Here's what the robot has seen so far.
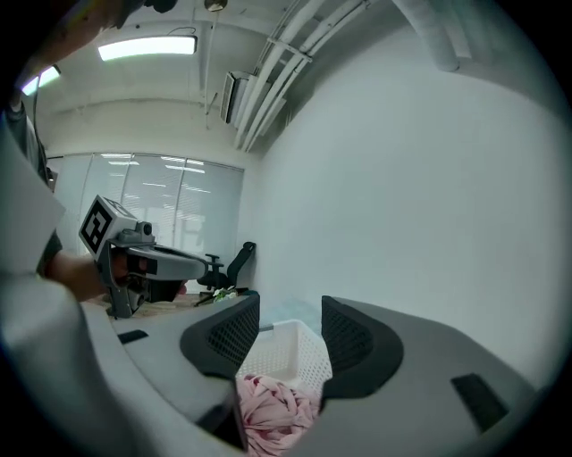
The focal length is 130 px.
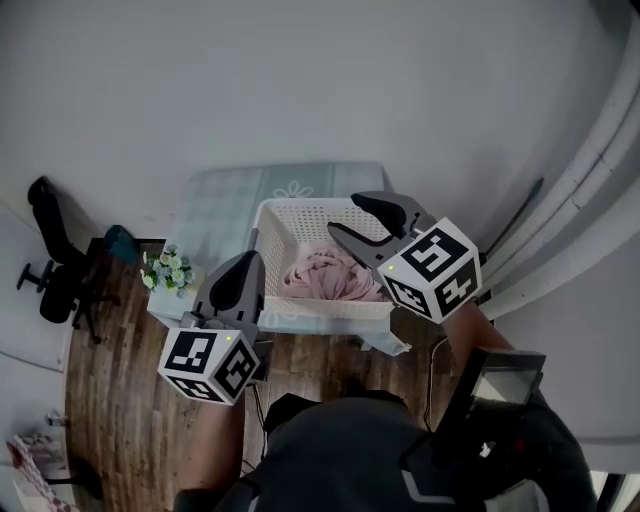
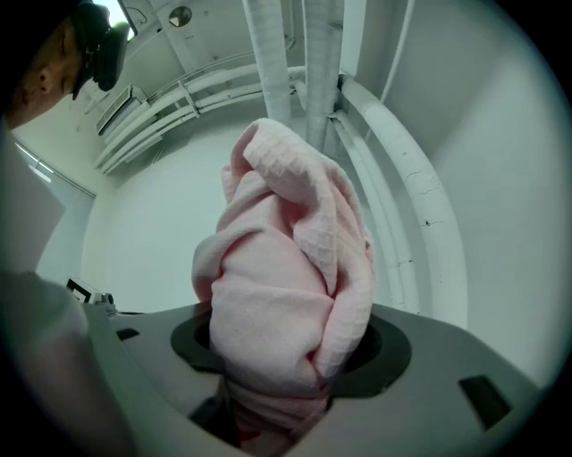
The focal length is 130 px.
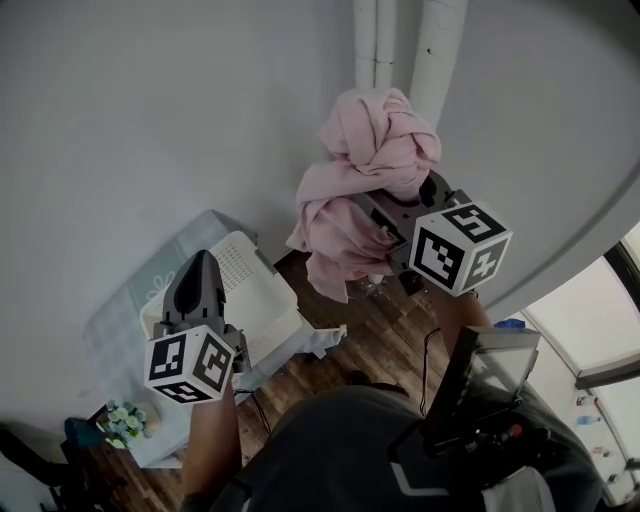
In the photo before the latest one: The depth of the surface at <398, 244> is 0.33 metres.
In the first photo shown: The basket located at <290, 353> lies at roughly 0.35 metres from the camera.
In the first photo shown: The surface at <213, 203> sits 2.13 metres from the camera.
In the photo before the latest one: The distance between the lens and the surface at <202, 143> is 1.13 metres.
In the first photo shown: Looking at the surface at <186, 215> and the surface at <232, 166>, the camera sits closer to the surface at <186, 215>.
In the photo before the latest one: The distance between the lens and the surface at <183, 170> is 1.02 metres.
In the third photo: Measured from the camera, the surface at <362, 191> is 0.80 metres away.
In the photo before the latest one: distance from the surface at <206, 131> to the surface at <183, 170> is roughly 0.60 metres
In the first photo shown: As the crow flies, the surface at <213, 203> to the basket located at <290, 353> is 2.34 metres.
